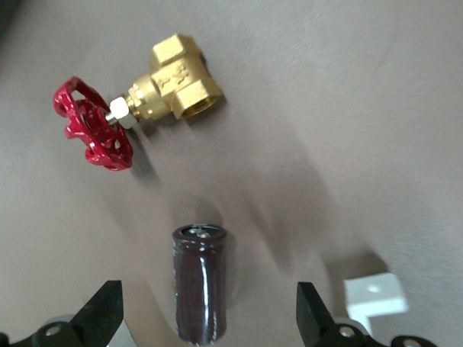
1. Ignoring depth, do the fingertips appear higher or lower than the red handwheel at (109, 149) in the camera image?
lower
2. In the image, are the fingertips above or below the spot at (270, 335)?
above
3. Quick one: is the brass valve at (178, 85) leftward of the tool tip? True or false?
true
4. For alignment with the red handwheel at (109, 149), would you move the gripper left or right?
left
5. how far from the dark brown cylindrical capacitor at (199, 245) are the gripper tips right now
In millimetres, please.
32 millimetres
